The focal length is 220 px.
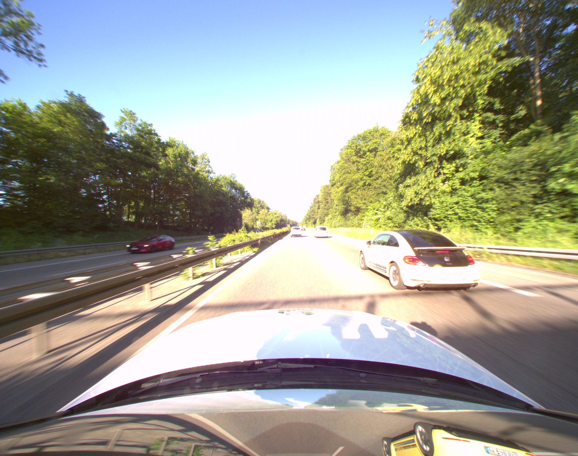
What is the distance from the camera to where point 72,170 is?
22.4 metres

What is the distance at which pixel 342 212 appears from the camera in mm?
50208

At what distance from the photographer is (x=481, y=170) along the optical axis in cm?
1486

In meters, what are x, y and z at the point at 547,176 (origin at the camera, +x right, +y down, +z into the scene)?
(11.98, -2.36, 10.20)

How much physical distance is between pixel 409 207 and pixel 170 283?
21822 millimetres

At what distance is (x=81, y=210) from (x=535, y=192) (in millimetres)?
33585

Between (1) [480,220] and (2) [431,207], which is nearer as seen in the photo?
(1) [480,220]

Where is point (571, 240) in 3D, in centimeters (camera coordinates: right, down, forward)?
(1147, 57, 891)

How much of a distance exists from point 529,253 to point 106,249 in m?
27.3

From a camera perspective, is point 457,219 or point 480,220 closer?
point 480,220

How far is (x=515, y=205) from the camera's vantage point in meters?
11.3

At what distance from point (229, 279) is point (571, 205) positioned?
46.7ft

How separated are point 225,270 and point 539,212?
14.5 m

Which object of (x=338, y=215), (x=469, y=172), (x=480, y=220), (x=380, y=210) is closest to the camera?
(x=480, y=220)

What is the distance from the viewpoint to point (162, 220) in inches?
1278

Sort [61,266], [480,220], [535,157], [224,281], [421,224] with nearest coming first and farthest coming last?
[224,281] → [535,157] → [61,266] → [480,220] → [421,224]

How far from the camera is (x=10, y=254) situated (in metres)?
12.7

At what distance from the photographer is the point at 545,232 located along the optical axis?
965 centimetres

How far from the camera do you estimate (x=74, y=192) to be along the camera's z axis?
21.2m

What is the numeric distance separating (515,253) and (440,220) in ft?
31.9

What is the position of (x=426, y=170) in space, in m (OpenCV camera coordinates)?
(10.58, -4.39, 17.16)

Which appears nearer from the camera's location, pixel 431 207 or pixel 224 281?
pixel 224 281

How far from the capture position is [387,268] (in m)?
5.91
